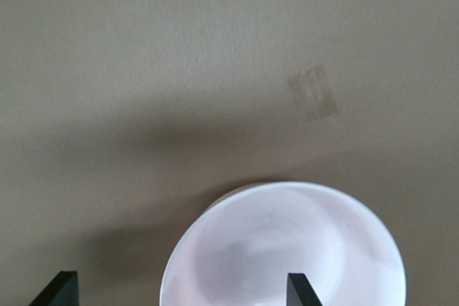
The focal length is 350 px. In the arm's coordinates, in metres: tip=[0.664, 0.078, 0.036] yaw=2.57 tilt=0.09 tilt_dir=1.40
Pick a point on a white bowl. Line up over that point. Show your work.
White bowl: at (265, 232)
Where the gripper would land: (185, 250)
Gap right in the image ≈ 0.046 m
Gap up in the image ≈ 0.002 m
Image right, in the arm's axes = (cos(yaw), sin(yaw)) = (cos(2.57), sin(2.57)) = (-0.841, 0.541)
Image up, in the arm's axes = (-sin(yaw), cos(yaw)) = (-0.541, -0.841)
Move = gap right × image right + gap up × image up = 0.046 × (-0.841, 0.541) + 0.002 × (-0.541, -0.841) = (-0.040, 0.023) m
Goal = tip + move = (0.664, 0.078) + (-0.040, 0.023) = (0.624, 0.101) m
Length of the move = √((-0.040)² + 0.023²) = 0.046 m
Lined up to begin with (within 0.02 m)? 0.046 ≥ 0.02, so no
